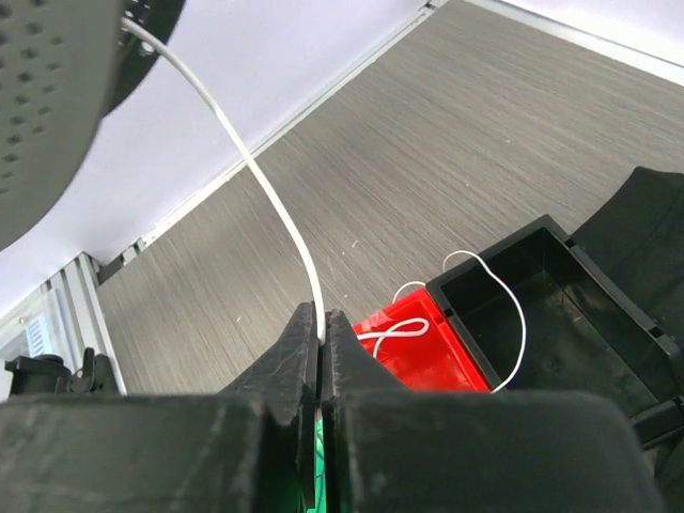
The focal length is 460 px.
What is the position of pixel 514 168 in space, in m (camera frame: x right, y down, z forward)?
(0.192, -0.098, 0.519)

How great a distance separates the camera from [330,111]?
68.4 cm

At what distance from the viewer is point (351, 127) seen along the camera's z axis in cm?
65.0

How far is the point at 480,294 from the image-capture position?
43.4 cm

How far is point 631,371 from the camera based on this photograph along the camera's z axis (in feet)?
1.247

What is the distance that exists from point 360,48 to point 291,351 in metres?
0.776

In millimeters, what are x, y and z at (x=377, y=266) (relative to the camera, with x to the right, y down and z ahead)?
(40, 12, 523)

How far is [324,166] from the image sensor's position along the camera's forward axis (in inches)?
24.89

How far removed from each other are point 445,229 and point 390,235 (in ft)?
0.205

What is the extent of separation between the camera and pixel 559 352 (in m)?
0.408

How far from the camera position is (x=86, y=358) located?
0.589m

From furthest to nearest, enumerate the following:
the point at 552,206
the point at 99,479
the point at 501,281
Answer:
the point at 552,206, the point at 501,281, the point at 99,479

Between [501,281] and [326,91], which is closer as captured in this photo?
[501,281]

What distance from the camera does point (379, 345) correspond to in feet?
1.398

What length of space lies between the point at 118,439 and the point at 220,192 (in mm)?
682

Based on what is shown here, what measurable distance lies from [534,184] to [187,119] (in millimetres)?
500

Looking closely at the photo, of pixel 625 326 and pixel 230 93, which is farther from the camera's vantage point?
pixel 230 93

